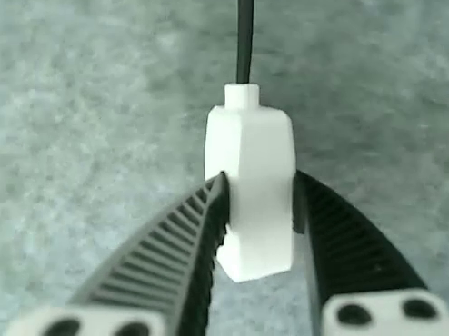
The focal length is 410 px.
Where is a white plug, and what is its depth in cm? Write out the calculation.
Position in the image: (251, 140)
Opposite edges: (250, 84), (250, 279)
Span in the image = 279 - 84 = 195 px
Actual span: about 5.7 cm
Depth = focal length * actual span / span in the image = 410 * 5.7 / 195 = 12.0 cm
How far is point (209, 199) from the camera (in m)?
0.110
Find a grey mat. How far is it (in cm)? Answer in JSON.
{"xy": [446, 36], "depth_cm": 12.6}
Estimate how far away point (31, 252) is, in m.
0.159
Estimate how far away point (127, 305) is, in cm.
7.6
